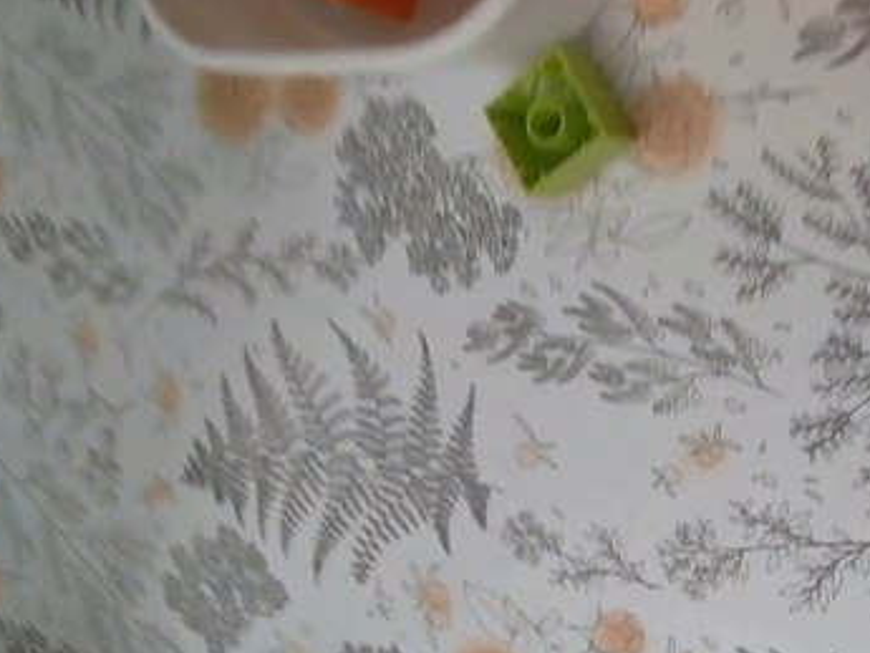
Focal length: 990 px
Prompt: Looking at the green lego at (558, 119), how wide is it?
1) 1 centimeter
2) 2 centimeters
3) 4 centimeters
Response: 3)

Prompt: depth from camera for the green lego at (558, 119)
1) 48 centimeters
2) 76 centimeters
3) 30 centimeters
Response: 3)

